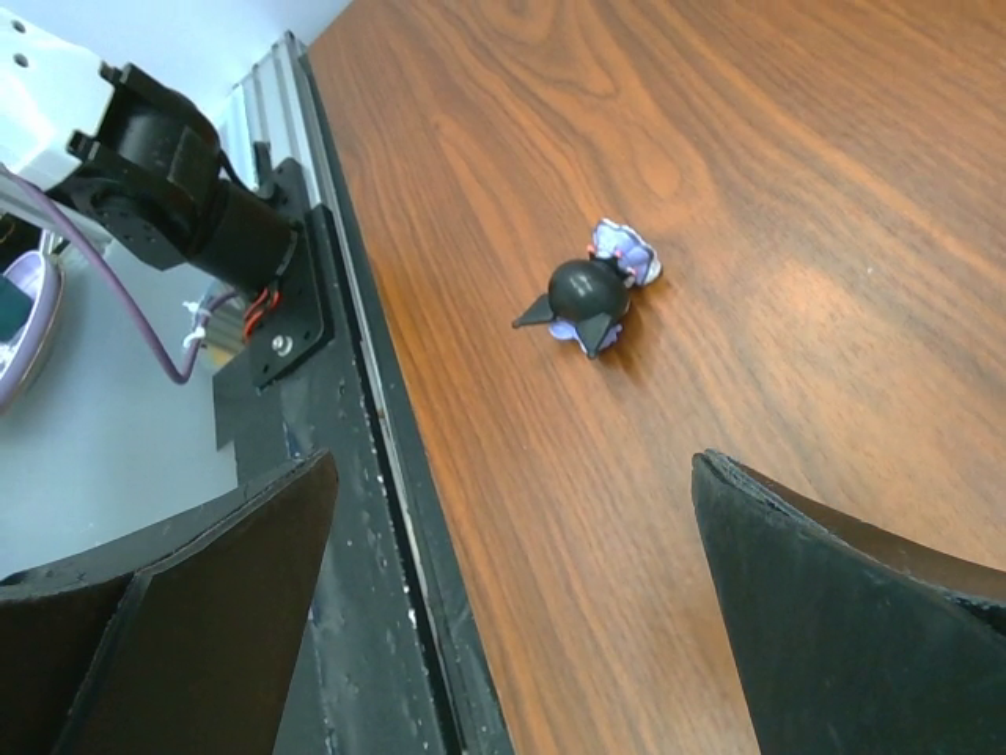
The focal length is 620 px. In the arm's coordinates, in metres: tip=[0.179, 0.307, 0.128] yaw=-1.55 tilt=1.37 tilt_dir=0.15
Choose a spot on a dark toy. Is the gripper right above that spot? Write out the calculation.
Dark toy: pixel (590, 296)
Going straight down, the gripper lands at: (673, 546)
Gap right in the picture ≈ -0.013 m
Gap up in the picture ≈ 0.100 m
Picture right, in the arm's axes = (cos(yaw), sin(yaw)) = (cos(-1.55), sin(-1.55)) = (0.021, -1.000)
Picture up, in the arm's axes = (-sin(yaw), cos(yaw)) = (1.000, 0.021)
Move = gap right × picture right + gap up × picture up = -0.013 × (0.021, -1.000) + 0.100 × (1.000, 0.021) = (0.100, 0.015) m
Goal = tip + move = (0.179, 0.307) + (0.100, 0.015) = (0.279, 0.322) m
Length of the move = √(0.100² + 0.015²) = 0.101 m
Lined up (within 0.02 m)? 0.101 ≥ 0.02, so no
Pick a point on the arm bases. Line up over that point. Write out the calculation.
Arm bases: pixel (294, 299)
Going straight down, the gripper lands at: (673, 546)
Gap right in the picture ≈ -0.234 m
Gap up in the picture ≈ 0.187 m
Picture right, in the arm's axes = (cos(yaw), sin(yaw)) = (cos(-1.55), sin(-1.55)) = (0.021, -1.000)
Picture up, in the arm's axes = (-sin(yaw), cos(yaw)) = (1.000, 0.021)
Move = gap right × picture right + gap up × picture up = -0.234 × (0.021, -1.000) + 0.187 × (1.000, 0.021) = (0.182, 0.238) m
Goal = tip + move = (0.179, 0.307) + (0.182, 0.238) = (0.361, 0.545) m
Length of the move = √(0.182² + 0.238²) = 0.300 m
Lined up already (within 0.02 m)? 0.300 ≥ 0.02, so no
